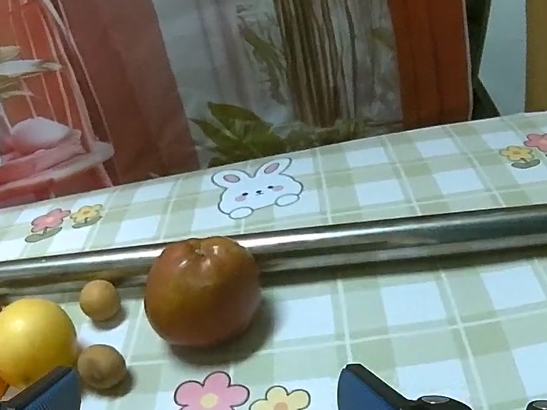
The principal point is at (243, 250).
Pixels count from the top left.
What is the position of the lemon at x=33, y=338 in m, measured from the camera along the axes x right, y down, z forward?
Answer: (-0.105, 0.051, 0.285)
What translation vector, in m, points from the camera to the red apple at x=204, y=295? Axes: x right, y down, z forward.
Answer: (-0.005, 0.023, 0.278)
